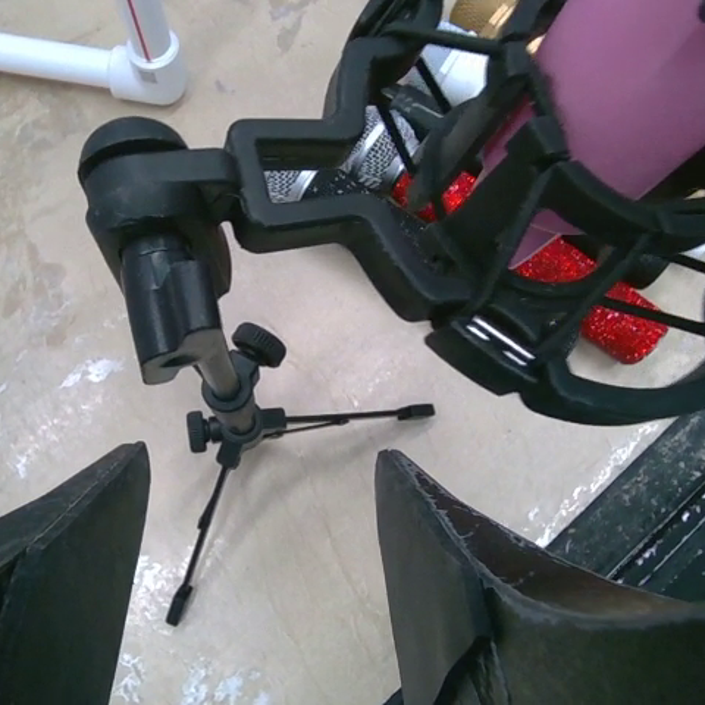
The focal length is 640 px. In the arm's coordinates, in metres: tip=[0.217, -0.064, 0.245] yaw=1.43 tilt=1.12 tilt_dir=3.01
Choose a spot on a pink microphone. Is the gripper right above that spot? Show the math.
Pink microphone: pixel (658, 80)
Spot straight below the gripper: (283, 506)
Gap right in the picture ≈ 0.055 m
Gap up in the picture ≈ 0.040 m
Picture right, in the arm's axes = (cos(yaw), sin(yaw)) = (cos(1.43), sin(1.43)) = (0.140, 0.990)
Picture up, in the arm's axes = (-sin(yaw), cos(yaw)) = (-0.990, 0.140)
Move = gap right × picture right + gap up × picture up = 0.055 × (0.140, 0.990) + 0.040 × (-0.990, 0.140) = (-0.032, 0.060) m
Goal = tip + move = (0.217, -0.064) + (-0.032, 0.060) = (0.185, -0.004) m
Distance to move = √((-0.032)² + 0.060²) = 0.068 m
Lined up (within 0.02 m)? 0.068 ≥ 0.02, so no
